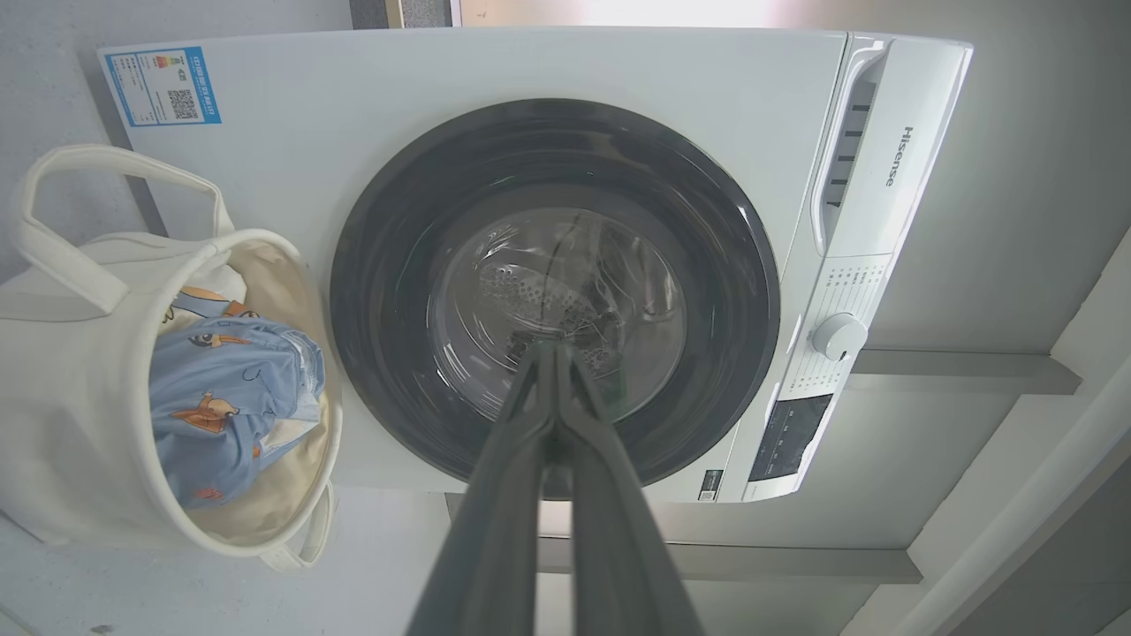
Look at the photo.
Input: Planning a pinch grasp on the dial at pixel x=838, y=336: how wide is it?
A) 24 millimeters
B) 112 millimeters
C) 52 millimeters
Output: C) 52 millimeters
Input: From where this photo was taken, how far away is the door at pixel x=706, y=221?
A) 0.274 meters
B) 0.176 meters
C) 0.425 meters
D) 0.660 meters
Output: C) 0.425 meters
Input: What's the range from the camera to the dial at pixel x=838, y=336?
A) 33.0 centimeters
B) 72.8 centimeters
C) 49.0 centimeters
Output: C) 49.0 centimeters
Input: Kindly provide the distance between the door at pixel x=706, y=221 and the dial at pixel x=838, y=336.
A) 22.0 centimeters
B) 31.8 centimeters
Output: A) 22.0 centimeters
